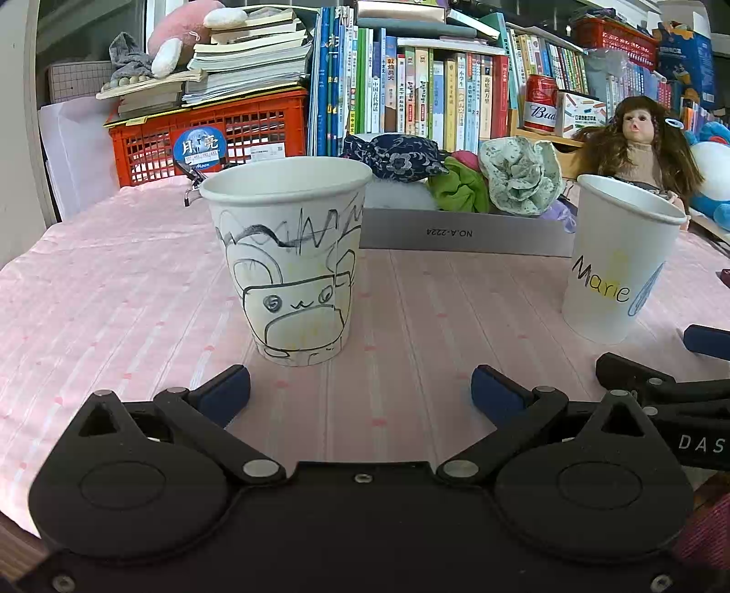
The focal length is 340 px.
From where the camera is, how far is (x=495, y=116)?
55.0 cm

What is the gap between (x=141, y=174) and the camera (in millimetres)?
522

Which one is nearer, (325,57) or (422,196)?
(422,196)

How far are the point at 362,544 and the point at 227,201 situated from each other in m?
0.114

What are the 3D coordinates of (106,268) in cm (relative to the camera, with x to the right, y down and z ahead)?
(-24.3, -1.7, 25.5)

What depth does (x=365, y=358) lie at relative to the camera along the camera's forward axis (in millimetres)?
172

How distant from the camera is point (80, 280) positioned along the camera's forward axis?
23.6cm

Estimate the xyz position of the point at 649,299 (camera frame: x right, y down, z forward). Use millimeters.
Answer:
(245, 10, 214)

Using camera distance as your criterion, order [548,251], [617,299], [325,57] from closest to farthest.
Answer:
[617,299]
[548,251]
[325,57]

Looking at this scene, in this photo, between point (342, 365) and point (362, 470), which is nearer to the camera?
point (362, 470)

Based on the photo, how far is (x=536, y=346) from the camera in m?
0.176

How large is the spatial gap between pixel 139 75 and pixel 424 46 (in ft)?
1.704

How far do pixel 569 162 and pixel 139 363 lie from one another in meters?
0.738

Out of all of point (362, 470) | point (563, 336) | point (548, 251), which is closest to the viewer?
point (362, 470)

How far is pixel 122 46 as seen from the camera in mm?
421

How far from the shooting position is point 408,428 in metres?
0.135

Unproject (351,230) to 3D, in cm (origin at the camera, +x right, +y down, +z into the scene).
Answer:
(-0.5, -2.4, 13.9)

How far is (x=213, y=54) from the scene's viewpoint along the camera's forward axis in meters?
0.420

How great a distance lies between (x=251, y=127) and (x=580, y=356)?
550mm

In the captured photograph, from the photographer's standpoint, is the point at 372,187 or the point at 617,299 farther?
the point at 372,187

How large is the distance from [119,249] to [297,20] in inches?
18.43

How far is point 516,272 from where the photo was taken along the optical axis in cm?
24.8

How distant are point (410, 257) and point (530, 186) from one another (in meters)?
0.129
